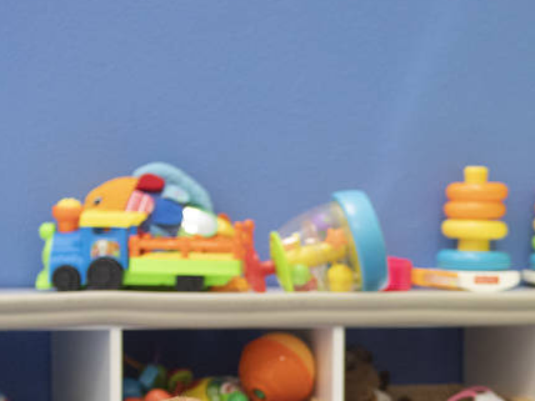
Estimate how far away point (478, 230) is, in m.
3.496
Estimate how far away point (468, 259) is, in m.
3.494
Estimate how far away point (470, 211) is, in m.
3.508
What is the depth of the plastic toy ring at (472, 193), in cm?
350.4
